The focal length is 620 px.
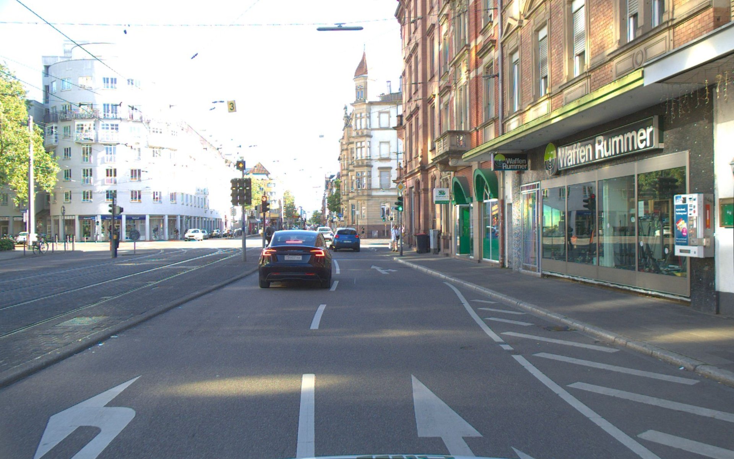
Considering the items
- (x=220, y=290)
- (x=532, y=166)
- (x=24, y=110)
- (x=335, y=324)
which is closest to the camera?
(x=335, y=324)

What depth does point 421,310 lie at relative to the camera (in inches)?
458

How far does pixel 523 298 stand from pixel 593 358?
5.62 meters

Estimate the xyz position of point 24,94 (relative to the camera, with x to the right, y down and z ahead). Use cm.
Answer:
(-4362, -1565, 7723)

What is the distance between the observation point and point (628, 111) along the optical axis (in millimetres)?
12786

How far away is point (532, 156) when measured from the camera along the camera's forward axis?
61.4 feet

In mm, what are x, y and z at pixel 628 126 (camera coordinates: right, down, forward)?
(5205, -1928, 12581)

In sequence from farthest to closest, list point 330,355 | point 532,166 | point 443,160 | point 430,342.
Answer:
point 443,160, point 532,166, point 430,342, point 330,355

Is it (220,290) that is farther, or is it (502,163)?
(502,163)

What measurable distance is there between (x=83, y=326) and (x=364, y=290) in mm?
7446

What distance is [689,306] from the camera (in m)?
11.1

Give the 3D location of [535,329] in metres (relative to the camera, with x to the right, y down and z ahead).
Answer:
(2.52, 1.54, 9.63)

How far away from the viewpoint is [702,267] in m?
10.7

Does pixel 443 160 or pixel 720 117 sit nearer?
pixel 720 117

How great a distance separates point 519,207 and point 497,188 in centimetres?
306

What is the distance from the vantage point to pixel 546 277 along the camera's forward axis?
17860 millimetres

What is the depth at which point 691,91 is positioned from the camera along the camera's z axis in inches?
428

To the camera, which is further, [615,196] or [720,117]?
[615,196]

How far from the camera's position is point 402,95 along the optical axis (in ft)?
151

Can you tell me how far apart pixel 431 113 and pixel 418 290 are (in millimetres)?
21823

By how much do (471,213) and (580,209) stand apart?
7514 mm

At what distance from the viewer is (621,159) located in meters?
13.4

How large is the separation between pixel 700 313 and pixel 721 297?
0.43 metres
